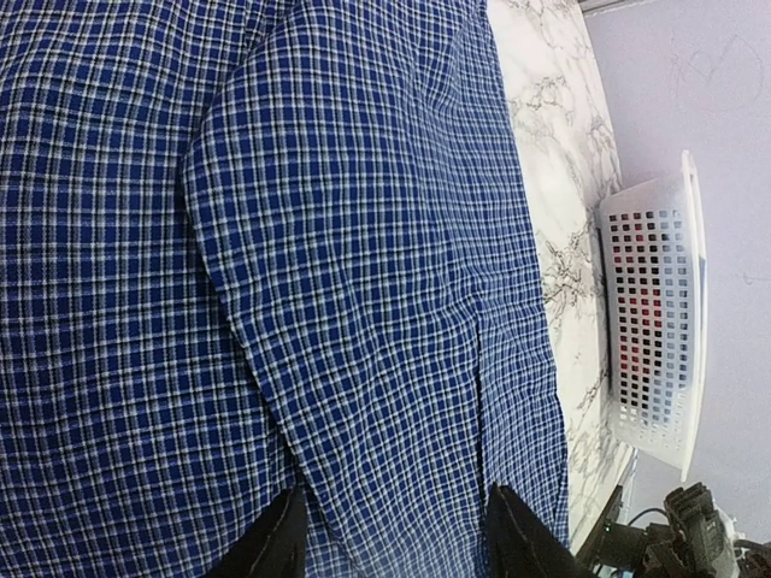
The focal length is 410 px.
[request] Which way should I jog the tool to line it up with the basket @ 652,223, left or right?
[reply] Easy: right.
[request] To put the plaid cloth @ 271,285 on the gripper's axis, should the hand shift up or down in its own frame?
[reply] You'd move up.
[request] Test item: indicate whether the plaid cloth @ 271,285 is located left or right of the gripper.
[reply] I'd say left.
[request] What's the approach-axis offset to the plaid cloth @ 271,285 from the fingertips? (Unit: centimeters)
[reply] 4.5 centimeters from the fingertips.
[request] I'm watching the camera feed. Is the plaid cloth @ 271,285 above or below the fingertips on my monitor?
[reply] In the shot, the plaid cloth @ 271,285 is above the fingertips.
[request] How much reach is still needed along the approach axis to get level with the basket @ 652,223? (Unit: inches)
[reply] 10.0 inches more.
